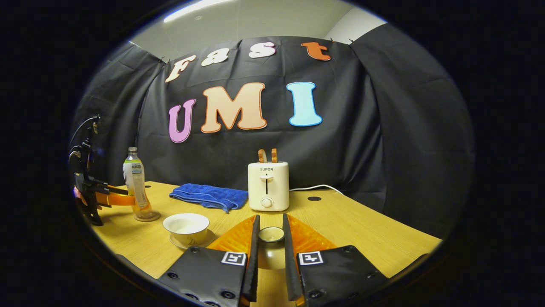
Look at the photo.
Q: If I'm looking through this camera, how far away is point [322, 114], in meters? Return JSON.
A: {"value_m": 0.673}
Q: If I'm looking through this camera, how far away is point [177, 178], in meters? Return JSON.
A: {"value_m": 0.808}
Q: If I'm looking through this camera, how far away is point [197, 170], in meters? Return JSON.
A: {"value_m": 0.789}
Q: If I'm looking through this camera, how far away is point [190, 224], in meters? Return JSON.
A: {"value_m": 0.206}
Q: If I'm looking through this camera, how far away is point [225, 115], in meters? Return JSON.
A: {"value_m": 0.740}
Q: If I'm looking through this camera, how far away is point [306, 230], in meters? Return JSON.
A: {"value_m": 0.100}
